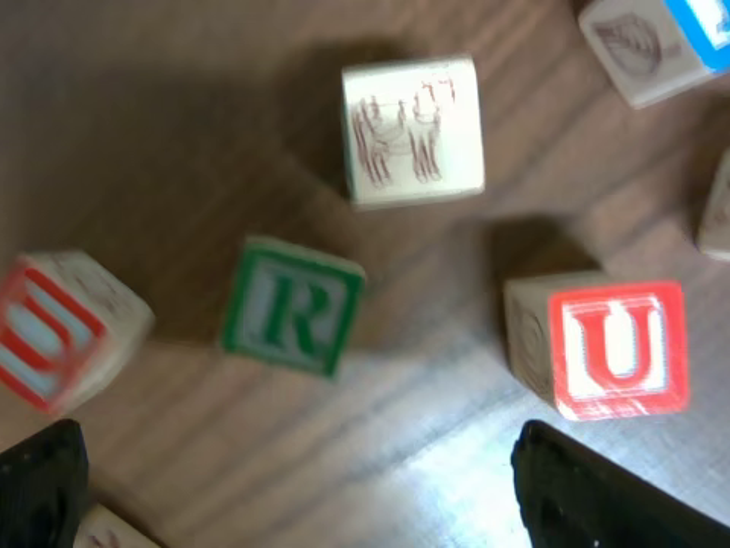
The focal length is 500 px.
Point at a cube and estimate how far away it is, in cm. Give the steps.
Pixel: (57, 334)
Endpoints: (12, 389), (104, 270)
Apparent size = sqrt((104 - 12)^2 + (389 - 270)^2) = 150 px
True size: about 4.0 cm
Depth = focal length * true size / apparent size = 500 * 4.0 / 150 = 13.3 cm
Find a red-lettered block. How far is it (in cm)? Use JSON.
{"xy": [598, 328], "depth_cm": 11.3}
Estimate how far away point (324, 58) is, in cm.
14.3
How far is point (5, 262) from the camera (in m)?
0.15
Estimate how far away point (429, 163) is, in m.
0.11
